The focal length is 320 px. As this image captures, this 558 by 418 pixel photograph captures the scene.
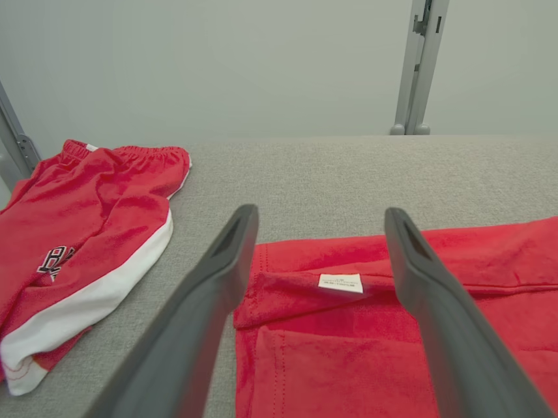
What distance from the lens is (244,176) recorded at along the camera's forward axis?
0.37 meters

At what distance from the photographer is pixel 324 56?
734mm

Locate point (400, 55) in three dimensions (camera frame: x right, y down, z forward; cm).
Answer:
(29.3, -37.1, 72.6)

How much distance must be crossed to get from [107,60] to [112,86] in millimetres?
60

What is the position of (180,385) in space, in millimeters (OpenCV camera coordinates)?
(-17, 32, 59)

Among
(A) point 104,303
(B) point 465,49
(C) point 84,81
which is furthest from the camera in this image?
(C) point 84,81

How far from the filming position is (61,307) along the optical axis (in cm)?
21.0

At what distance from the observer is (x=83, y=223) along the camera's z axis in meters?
0.29

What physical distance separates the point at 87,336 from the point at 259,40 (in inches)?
27.16

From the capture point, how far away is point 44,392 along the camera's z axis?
0.653ft

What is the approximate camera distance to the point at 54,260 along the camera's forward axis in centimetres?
23.4

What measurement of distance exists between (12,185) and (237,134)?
53.2 centimetres

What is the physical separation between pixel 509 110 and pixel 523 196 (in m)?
0.65

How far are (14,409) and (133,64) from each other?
0.75 m

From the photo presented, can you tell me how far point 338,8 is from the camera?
0.67 meters

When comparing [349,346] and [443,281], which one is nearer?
[443,281]

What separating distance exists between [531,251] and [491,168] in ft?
0.56

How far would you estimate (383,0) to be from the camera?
661 mm

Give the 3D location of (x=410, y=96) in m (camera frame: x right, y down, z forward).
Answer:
(0.340, -0.292, 0.783)

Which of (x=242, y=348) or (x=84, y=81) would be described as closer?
(x=242, y=348)

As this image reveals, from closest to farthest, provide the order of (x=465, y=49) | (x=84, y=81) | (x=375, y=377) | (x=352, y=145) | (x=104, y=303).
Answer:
(x=375, y=377) → (x=104, y=303) → (x=352, y=145) → (x=465, y=49) → (x=84, y=81)

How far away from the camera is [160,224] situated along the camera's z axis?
29.3 cm
